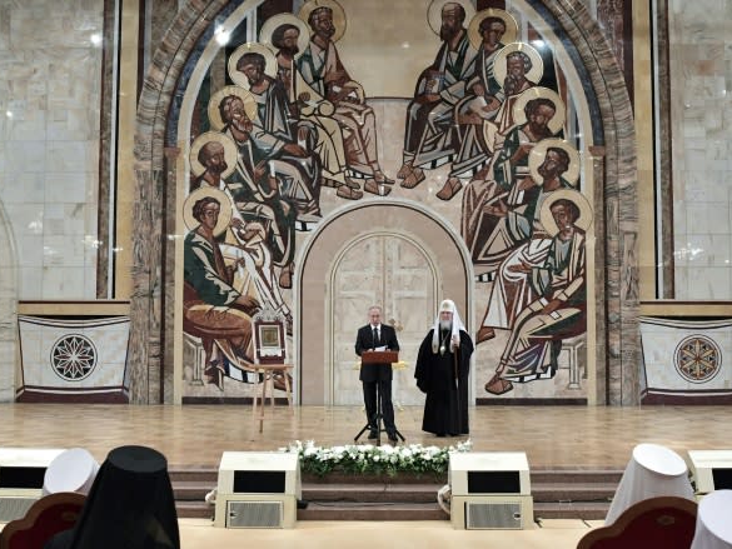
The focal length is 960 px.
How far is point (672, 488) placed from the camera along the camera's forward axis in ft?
12.7

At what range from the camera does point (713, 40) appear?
14.8 m

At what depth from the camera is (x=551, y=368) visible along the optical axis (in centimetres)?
1454

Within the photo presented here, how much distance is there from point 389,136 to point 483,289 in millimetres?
2778

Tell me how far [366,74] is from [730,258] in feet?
20.6

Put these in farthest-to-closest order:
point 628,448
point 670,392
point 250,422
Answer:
point 670,392, point 250,422, point 628,448

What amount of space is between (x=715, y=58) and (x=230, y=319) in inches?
334

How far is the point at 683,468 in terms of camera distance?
155 inches

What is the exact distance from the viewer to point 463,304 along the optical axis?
1465cm

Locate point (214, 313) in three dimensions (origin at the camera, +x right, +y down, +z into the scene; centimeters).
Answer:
(-230, 59, 1467)

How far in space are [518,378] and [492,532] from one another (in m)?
8.40

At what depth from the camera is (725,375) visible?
14415mm

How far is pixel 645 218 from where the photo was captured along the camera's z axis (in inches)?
576

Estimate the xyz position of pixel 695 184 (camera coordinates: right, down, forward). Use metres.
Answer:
(5.03, -1.38, 14.60)

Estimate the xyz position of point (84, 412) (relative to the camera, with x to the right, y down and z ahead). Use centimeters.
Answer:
(-385, 188, 1322)

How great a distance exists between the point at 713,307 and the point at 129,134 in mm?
9298

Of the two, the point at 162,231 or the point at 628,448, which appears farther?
the point at 162,231

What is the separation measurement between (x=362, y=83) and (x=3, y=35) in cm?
565

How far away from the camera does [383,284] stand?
14.8 meters

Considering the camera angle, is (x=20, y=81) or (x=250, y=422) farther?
(x=20, y=81)

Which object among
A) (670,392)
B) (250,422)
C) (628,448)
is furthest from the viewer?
(670,392)

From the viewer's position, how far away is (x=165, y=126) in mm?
14976
